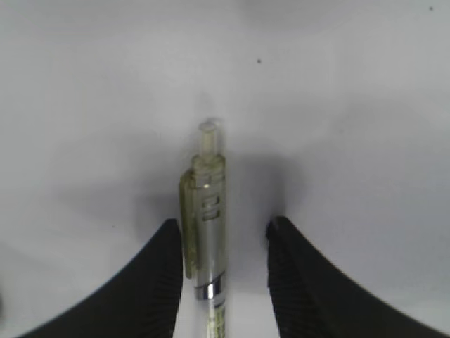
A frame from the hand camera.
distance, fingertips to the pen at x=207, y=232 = 0.01 metres.
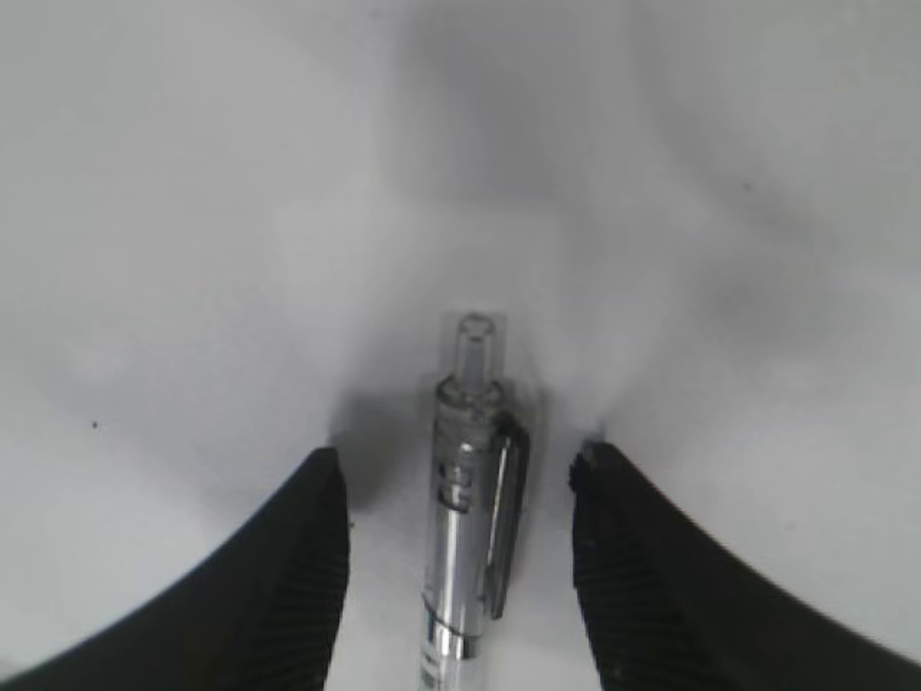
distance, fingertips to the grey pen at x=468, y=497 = 0.01 metres.
